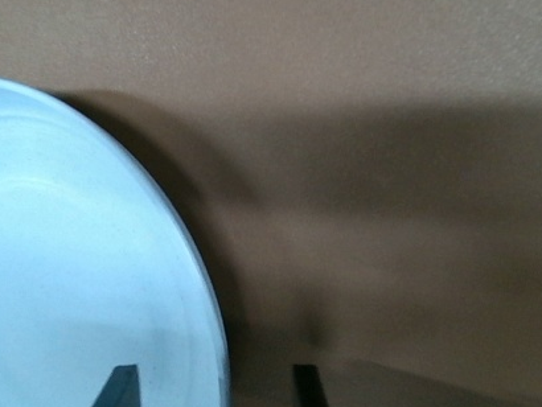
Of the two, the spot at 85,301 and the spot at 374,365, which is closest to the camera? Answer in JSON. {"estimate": "spot at 374,365"}
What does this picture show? Part of a round, pale bluish-white dish on a plain brown surface, with shadows to its right and dark gripper tips at the bottom edge.
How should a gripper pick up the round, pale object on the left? Grip it gently by the rim and keep it level while lifting.
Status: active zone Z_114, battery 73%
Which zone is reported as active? Z_114
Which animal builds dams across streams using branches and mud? The beaver
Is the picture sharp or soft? It looks rather soft and slightly blurry.
